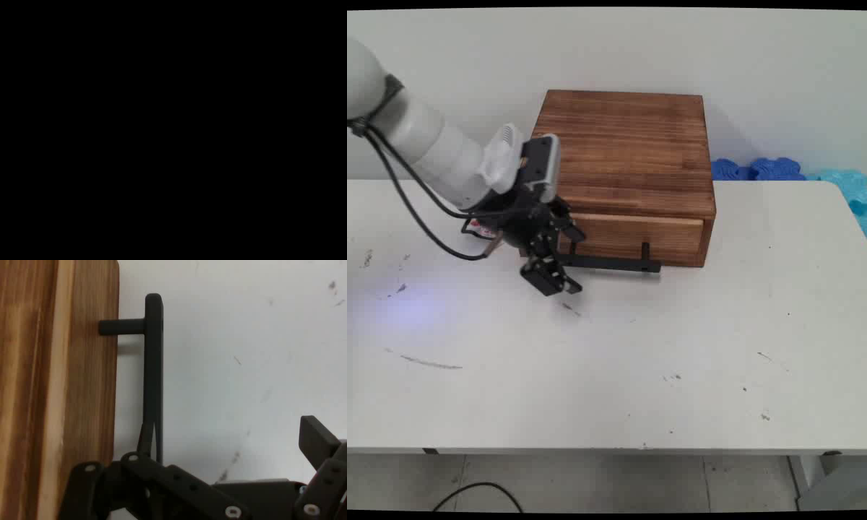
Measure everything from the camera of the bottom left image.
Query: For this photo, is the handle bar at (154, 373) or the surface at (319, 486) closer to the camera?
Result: the surface at (319, 486)
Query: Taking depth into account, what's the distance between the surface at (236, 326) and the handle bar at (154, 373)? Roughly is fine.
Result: roughly 0.11 m
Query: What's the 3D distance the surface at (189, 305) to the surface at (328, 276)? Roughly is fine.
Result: roughly 0.14 m
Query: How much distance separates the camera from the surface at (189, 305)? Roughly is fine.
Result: roughly 0.34 m
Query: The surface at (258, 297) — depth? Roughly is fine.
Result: roughly 0.33 m
